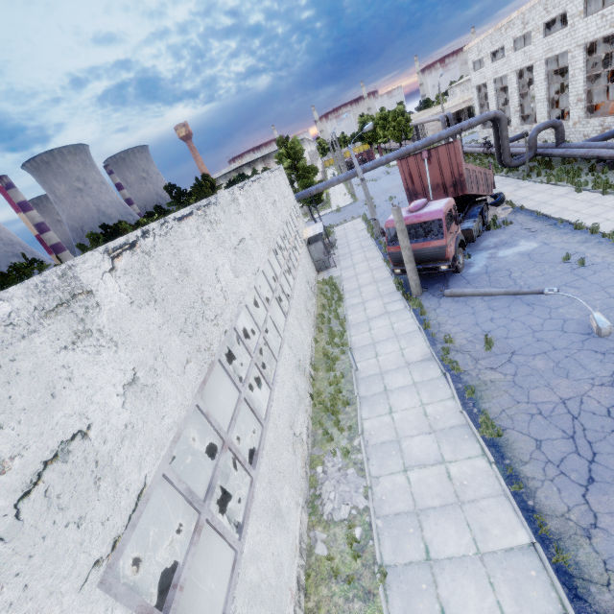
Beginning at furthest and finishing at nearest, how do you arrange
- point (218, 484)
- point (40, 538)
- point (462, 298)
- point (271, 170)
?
point (271, 170)
point (462, 298)
point (218, 484)
point (40, 538)

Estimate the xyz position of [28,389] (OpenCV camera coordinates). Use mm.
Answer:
(-2782, 819, 3064)

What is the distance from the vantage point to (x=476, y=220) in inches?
655

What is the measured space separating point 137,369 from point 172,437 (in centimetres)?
116

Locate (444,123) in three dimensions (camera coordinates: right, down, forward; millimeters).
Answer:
(18232, -24330, 40656)

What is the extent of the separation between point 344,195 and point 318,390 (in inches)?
1698

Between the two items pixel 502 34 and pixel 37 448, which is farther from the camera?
pixel 502 34

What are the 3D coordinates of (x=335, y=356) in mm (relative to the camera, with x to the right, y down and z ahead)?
(1217, 2125, 13203)

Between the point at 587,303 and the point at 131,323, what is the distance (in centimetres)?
1374

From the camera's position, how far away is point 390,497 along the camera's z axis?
305 inches

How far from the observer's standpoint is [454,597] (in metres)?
5.80

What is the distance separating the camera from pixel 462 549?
6348 mm

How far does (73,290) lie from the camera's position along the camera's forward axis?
12.7 feet

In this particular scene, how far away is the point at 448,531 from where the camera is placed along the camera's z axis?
6703 millimetres

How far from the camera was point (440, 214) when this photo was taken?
530 inches

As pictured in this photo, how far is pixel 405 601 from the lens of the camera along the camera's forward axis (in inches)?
237

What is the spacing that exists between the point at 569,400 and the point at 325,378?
7677 millimetres

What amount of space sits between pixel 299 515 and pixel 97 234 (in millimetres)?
41077

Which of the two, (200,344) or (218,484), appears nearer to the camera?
(200,344)

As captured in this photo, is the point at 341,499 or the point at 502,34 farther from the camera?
the point at 502,34

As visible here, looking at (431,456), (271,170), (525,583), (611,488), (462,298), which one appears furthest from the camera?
(271,170)

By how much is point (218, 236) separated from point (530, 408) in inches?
382

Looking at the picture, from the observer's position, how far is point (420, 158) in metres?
15.7
